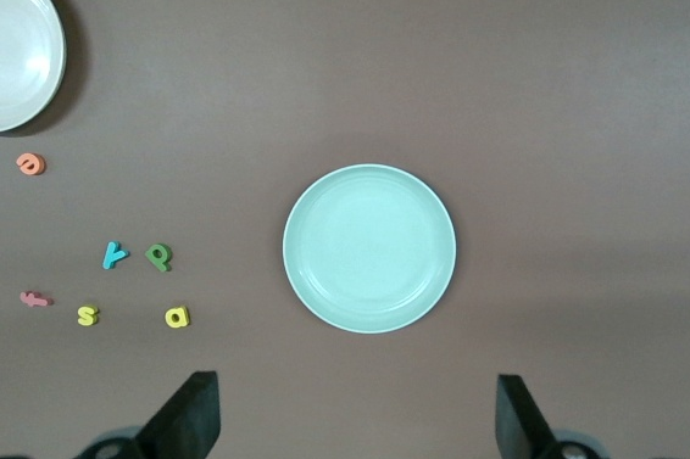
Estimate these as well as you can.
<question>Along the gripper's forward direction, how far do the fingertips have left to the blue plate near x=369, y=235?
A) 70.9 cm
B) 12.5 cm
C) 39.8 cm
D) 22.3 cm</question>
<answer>C</answer>
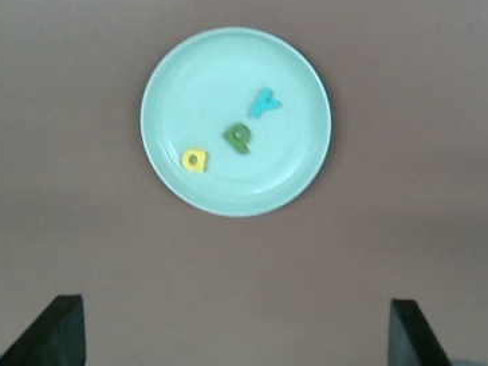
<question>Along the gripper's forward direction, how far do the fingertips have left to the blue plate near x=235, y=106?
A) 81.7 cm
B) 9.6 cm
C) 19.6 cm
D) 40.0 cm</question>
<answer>D</answer>
